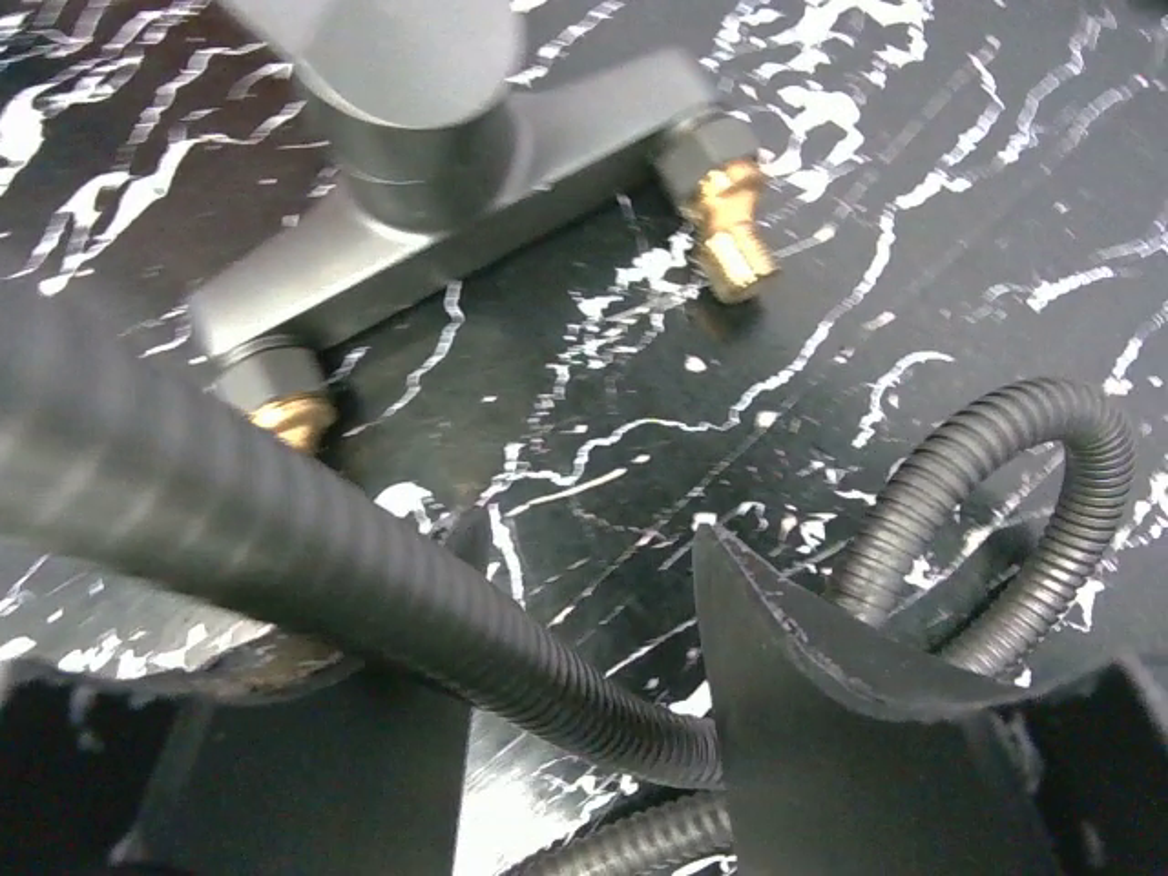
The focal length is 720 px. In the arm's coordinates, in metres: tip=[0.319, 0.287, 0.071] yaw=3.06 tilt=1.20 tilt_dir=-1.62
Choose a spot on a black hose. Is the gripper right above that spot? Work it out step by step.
Black hose: pixel (1028, 415)
Spot straight below the gripper: (602, 578)
Error right in the image ≈ 0.099 m
Error up in the image ≈ 0.028 m
Image right, in the arm's axes = (cos(yaw), sin(yaw)) = (cos(3.06), sin(3.06)) = (-0.997, 0.082)
Image up, in the arm's axes = (-sin(yaw), cos(yaw)) = (-0.082, -0.997)
Move = error right * image right + error up * image up = 0.099 * (-0.997, 0.082) + 0.028 * (-0.082, -0.997) = (-0.101, -0.020) m
New position = tip + move = (0.319, 0.287) + (-0.101, -0.020) = (0.218, 0.267) m
Length of the move = sqrt((-0.101)^2 + (-0.020)^2) = 0.103 m
Lined up (within 0.02 m)? 0.103 >= 0.02, so no
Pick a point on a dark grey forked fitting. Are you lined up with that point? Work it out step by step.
Dark grey forked fitting: pixel (464, 168)
Spot straight below the gripper: (602, 578)
Error right in the image ≈ -0.029 m
Error up in the image ≈ 0.091 m
Image right, in the arm's axes = (cos(yaw), sin(yaw)) = (cos(3.06), sin(3.06)) = (-0.997, 0.082)
Image up, in the arm's axes = (-sin(yaw), cos(yaw)) = (-0.082, -0.997)
Move = error right * image right + error up * image up = -0.029 * (-0.997, 0.082) + 0.091 * (-0.082, -0.997) = (0.021, -0.093) m
New position = tip + move = (0.319, 0.287) + (0.021, -0.093) = (0.340, 0.194) m
Length of the move = sqrt(0.021^2 + (-0.093)^2) = 0.095 m
Lined up (within 0.02 m)? 0.095 >= 0.02, so no
